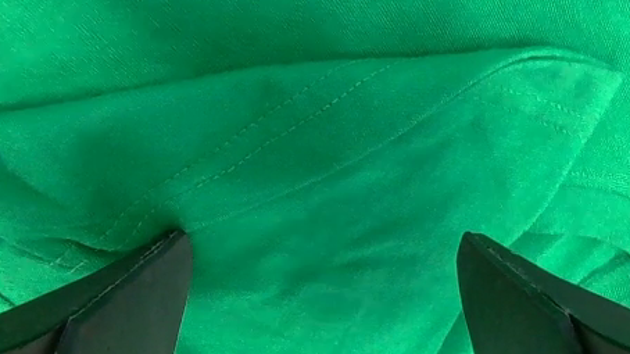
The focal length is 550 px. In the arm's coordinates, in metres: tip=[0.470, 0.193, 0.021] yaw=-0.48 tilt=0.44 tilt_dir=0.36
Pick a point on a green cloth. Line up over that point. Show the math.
Green cloth: at (330, 56)
Going straight down, the gripper lands at: (309, 218)
Offset right in the picture ≈ 0.007 m
Offset up in the picture ≈ 0.048 m
Picture right, in the arm's axes = (cos(yaw), sin(yaw)) = (cos(-0.48), sin(-0.48)) = (0.887, -0.462)
Picture up, in the arm's axes = (-sin(yaw), cos(yaw)) = (0.462, 0.887)
Move = offset right × picture right + offset up × picture up = 0.007 × (0.887, -0.462) + 0.048 × (0.462, 0.887) = (0.028, 0.039) m
Goal = tip + move = (0.470, 0.193) + (0.028, 0.039) = (0.498, 0.232) m
Distance to move = √(0.028² + 0.039²) = 0.048 m
Already lined up (within 0.02 m)? 0.048 ≥ 0.02, so no
